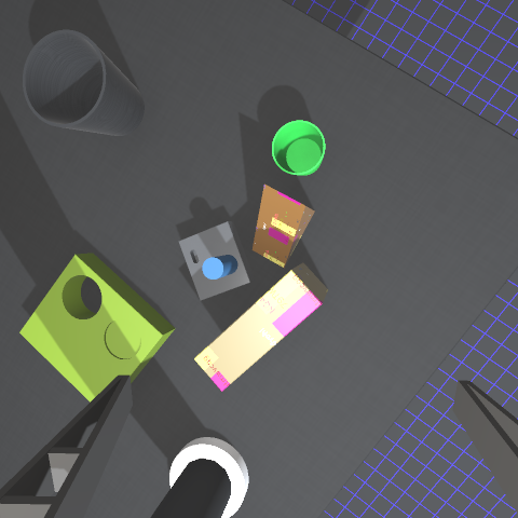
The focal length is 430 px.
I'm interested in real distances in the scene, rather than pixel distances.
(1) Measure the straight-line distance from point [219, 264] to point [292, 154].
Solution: 14.4 cm
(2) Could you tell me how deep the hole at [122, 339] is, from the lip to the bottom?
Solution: 0.3 cm
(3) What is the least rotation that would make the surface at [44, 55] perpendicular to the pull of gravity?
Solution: 82°
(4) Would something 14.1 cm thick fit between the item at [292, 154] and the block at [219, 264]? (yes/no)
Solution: no
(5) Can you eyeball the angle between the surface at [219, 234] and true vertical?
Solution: 90°
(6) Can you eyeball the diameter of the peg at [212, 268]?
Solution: 2.1 cm
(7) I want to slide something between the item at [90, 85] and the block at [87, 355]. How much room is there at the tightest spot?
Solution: 13.6 cm
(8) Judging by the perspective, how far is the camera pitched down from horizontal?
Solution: 77°
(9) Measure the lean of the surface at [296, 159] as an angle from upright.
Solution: 90°
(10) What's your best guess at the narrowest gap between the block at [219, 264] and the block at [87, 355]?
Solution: 5.4 cm
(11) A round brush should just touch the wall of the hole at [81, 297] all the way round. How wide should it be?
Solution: 5.1 cm
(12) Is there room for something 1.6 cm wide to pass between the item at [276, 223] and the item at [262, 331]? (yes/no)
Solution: no
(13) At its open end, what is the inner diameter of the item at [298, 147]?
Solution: 4.7 cm
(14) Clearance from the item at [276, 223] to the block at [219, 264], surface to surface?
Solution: 0.9 cm
